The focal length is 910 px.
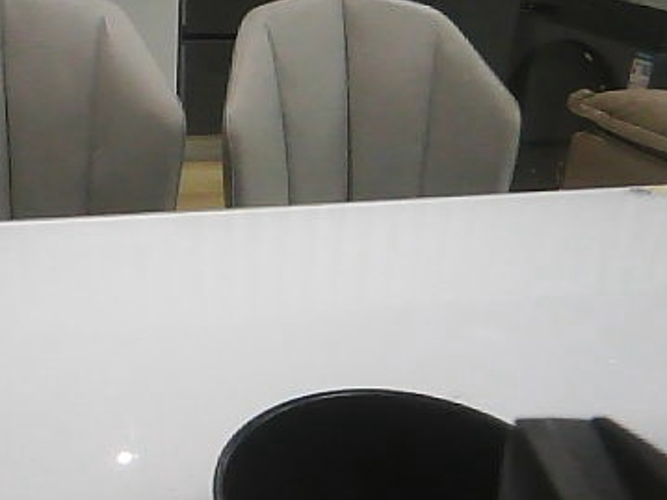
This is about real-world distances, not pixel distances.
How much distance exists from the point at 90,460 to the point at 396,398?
0.199 meters

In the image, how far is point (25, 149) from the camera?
1.256 m

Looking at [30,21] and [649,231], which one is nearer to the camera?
[649,231]

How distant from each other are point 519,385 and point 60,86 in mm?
831

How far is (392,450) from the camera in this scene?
482 millimetres

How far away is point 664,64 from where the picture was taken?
1.875 meters

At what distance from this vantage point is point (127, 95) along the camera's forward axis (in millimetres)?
1232

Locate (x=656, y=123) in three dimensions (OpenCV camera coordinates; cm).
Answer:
(57.5, -22.6, 171.5)

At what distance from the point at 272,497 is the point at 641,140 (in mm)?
1435

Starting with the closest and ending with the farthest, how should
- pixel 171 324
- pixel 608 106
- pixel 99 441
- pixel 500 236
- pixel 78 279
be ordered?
pixel 99 441 < pixel 171 324 < pixel 78 279 < pixel 500 236 < pixel 608 106

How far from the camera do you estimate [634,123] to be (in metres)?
1.746

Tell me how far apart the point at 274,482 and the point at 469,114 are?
99.5cm

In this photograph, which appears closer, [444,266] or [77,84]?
[444,266]

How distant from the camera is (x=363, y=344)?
0.710 m

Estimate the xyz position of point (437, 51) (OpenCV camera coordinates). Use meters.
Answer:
(0.155, -0.299, 1.397)

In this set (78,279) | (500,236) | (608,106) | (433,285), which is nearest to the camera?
(78,279)

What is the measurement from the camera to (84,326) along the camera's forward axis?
0.695m

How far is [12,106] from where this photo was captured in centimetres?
124.4

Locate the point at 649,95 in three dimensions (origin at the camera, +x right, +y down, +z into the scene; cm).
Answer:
(58.0, -28.5, 177.0)

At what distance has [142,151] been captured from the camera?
4.072ft

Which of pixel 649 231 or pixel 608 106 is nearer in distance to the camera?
pixel 649 231

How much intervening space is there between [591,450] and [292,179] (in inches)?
50.33

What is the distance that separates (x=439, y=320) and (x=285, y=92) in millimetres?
656
